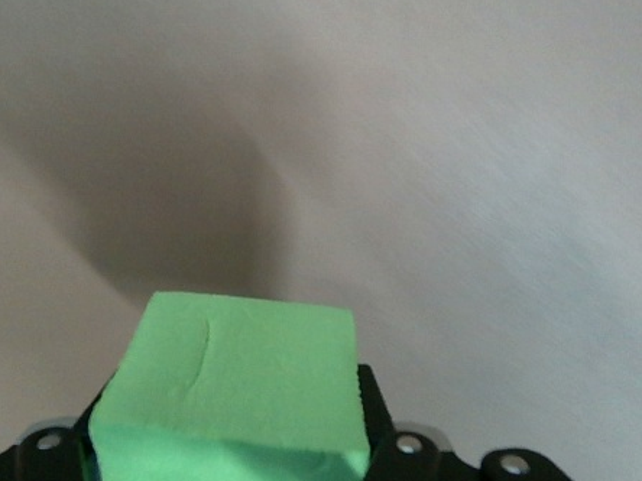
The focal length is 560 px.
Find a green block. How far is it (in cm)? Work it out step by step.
Location: (226, 422)
Edges: (93, 415), (362, 415)
Size in pixels = 362 - 93 = 269 px
Real size ≈ 5.7 cm
Distance from the camera = focal length · real size / size in pixels = 560 · 5.7 / 269 = 11.9 cm
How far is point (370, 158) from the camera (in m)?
0.205
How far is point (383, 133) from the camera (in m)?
0.201
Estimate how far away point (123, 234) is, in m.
0.222
